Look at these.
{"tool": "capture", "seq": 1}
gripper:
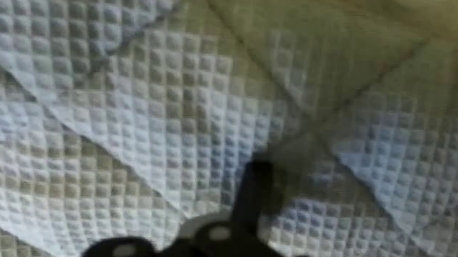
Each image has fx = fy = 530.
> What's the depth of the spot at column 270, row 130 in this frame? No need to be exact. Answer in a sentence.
I'd estimate 145 millimetres.
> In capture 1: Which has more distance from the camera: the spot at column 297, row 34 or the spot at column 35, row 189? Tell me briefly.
Farther: the spot at column 35, row 189
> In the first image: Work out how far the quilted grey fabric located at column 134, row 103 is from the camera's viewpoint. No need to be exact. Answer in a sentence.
It's about 143 millimetres away.
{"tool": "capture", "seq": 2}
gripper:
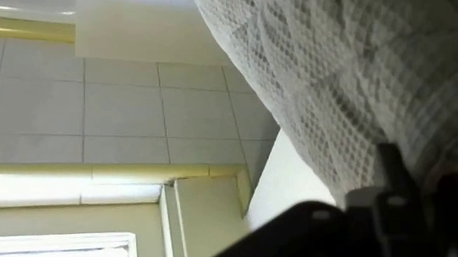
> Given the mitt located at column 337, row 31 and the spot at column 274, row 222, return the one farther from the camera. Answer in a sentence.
The mitt located at column 337, row 31 is farther.
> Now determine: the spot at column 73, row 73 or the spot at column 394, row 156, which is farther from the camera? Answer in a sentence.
The spot at column 73, row 73, it's more distant.
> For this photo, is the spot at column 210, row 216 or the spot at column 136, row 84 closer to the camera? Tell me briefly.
Looks like the spot at column 210, row 216.
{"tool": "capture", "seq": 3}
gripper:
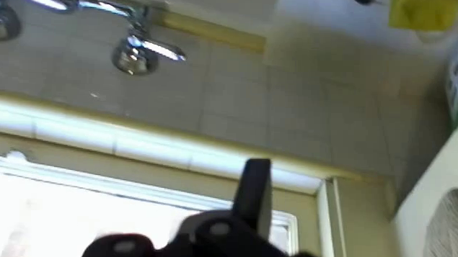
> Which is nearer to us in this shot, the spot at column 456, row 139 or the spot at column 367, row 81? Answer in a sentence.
It looks like the spot at column 456, row 139 is nearer.
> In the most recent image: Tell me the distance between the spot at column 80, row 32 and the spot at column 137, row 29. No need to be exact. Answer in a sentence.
It comes to 104 millimetres.
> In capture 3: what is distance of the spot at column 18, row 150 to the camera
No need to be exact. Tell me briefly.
Estimated at 783 millimetres.
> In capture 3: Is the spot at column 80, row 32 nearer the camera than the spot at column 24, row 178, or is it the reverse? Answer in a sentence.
It looks like the spot at column 24, row 178 is nearer.
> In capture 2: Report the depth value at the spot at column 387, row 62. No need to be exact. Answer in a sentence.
It's 155 millimetres away.
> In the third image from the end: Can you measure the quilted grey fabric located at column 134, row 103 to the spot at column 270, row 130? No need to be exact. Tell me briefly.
Somewhere around 36 millimetres.
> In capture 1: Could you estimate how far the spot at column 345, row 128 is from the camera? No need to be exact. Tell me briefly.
144 millimetres, roughly.
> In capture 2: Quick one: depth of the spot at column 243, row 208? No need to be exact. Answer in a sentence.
I'd say 712 millimetres.
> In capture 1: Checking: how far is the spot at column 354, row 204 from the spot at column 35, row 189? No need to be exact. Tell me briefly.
Straight line: 92 millimetres.
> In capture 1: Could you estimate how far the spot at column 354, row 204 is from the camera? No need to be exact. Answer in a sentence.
It's about 155 millimetres away.
